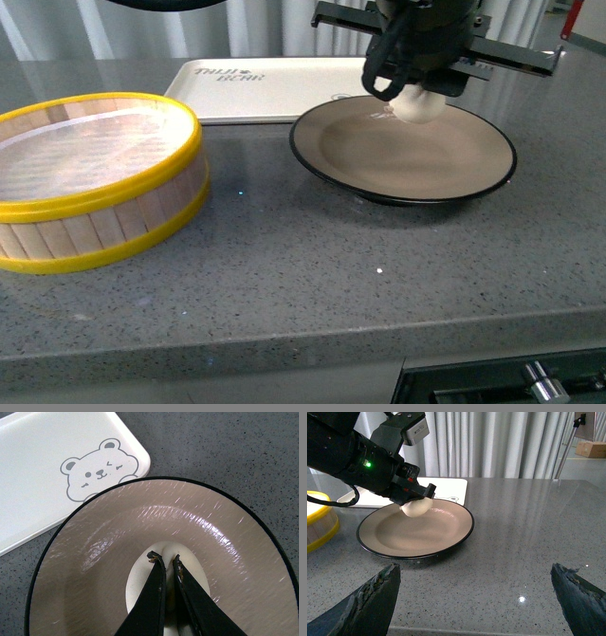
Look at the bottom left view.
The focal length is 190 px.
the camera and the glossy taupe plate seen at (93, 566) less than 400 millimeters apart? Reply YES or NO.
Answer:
YES.
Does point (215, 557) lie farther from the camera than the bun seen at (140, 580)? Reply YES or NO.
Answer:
YES.
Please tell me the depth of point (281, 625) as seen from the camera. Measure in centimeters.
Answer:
12.5 centimeters.
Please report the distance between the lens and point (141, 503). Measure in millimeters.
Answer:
190 millimeters.
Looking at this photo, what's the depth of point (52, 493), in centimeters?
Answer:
26.5 centimeters.
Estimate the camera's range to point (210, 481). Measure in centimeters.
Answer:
23.5 centimeters.
